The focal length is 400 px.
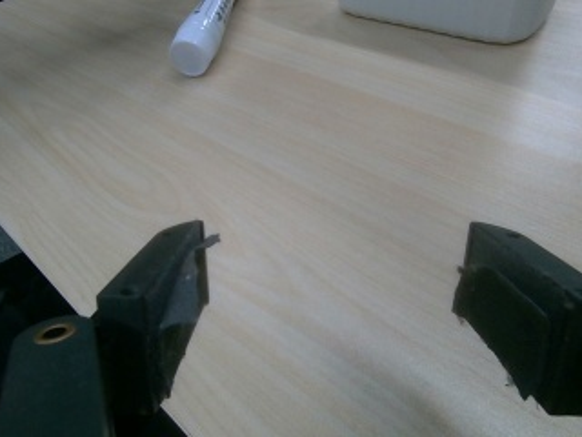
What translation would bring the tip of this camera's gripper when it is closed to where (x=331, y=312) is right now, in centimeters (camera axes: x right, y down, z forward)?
(0.5, 3.0, 4.1)

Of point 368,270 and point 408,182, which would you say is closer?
point 368,270

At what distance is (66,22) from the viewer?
371 mm

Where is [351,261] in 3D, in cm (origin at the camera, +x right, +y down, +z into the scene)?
(2.6, 1.8, 16.6)

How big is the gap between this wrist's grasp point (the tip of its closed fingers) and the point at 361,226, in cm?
6.8

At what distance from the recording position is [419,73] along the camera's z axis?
242 mm

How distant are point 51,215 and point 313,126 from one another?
149 millimetres

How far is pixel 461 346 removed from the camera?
5.44 inches

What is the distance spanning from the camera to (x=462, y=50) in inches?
9.92

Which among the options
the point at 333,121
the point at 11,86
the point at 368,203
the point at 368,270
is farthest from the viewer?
the point at 11,86

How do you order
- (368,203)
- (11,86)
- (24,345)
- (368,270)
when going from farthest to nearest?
(11,86) → (368,203) → (368,270) → (24,345)

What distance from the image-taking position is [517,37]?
0.787 feet

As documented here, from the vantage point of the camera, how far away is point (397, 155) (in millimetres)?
201

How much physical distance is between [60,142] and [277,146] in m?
0.142

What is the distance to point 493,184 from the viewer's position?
18.1 centimetres

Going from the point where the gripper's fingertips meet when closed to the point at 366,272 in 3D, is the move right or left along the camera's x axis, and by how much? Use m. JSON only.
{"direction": "right", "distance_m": 0.020}

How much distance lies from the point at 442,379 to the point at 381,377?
0.021 metres

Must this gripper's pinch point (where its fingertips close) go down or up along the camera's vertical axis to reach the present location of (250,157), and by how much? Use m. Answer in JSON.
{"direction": "up", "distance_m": 0.040}

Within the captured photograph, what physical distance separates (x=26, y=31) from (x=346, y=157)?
0.349 metres

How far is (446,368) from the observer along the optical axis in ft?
0.440

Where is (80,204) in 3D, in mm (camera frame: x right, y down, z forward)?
(-112, -7, 212)

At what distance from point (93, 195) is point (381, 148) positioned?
15.6cm

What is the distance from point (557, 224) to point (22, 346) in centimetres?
18.4

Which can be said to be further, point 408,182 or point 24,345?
point 408,182

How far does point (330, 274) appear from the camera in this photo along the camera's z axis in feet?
0.538

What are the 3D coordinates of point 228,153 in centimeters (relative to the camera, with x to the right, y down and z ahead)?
(-3.5, -3.6, 22.1)

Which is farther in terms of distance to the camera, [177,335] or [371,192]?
[371,192]
